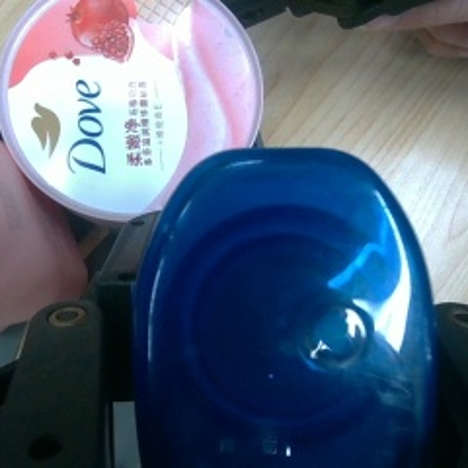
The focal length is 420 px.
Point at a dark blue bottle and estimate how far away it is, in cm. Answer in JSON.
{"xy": [283, 355], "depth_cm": 6.7}
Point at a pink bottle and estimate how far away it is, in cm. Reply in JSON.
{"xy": [0, 266], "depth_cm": 12.4}
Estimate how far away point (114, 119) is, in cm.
14.8
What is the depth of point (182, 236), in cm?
7.1
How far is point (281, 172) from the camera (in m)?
0.072
